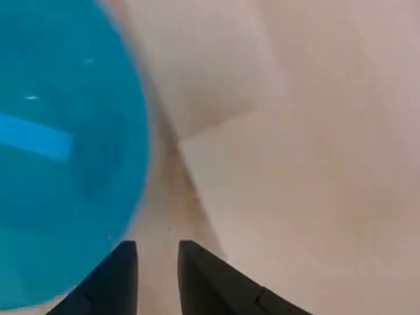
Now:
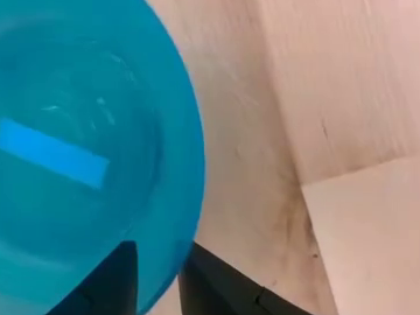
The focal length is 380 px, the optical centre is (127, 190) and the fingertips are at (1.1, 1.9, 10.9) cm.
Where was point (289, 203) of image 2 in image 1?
[169, 157]
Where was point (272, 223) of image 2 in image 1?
[157, 173]
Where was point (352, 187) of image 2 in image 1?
[217, 139]
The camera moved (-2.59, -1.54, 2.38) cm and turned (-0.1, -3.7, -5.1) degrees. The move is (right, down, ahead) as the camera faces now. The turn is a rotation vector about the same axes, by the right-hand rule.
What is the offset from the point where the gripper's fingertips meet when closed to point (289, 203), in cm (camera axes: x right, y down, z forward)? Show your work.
Match in image 1: (169, 157)
Lens distortion: small
Corrected for the turn = (169, 157) rotated by (0.1, 3.7, 5.1) degrees = (197, 161)
Shift in x = 197 - 289 = -92 px
Pixels from centre = 197 - 127 = 70 px
Depth = (focal length · move right - pixels from centre · move ahead) / shift = (380 · (-2.59) - 70 · 2.38) / (-92) = (-984.2 - 166.6) / (-92) = -1150.8 / (-92) = 12.5 cm
Right of the camera = (x - centre x) · depth / focal length = (289 - 127) · 12.5 / 380 = 5.3 cm
Down from the camera = (y - centre y) · depth / focal length = (203 - 190) · 12.5 / 380 = 0.4 cm
Offset = (right, down, depth) - fingertips = (5.3, 0.4, 12.5) - (1.1, 1.9, 10.9) = (4.2, -1.5, 1.6) cm
Between the fingers? no
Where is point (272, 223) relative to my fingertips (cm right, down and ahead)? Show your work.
Match in image 1: (157, 173)
Lens distortion: small
Corrected for the turn = (157, 173) rotated by (0.1, 3.7, 5.1) degrees = (183, 176)
Shift in x = 183 - 272 = -89 px
Pixels from centre = 183 - 127 = 56 px
Depth = (focal length · move right - pixels from centre · move ahead) / shift = (380 · (-2.59) - 56 · 2.38) / (-89) = (-984.2 - 133.28) / (-89) = -1117.48 / (-89) = 12.6 cm
Right of the camera = (x - centre x) · depth / focal length = (272 - 127) · 12.6 / 380 = 4.8 cm
Down from the camera = (y - centre y) · depth / focal length = (223 - 190) · 12.6 / 380 = 1.1 cm
Offset = (right, down, depth) - fingertips = (4.8, 1.1, 12.6) - (1.1, 1.9, 10.9) = (3.7, -0.8, 1.7) cm
Between the fingers? no
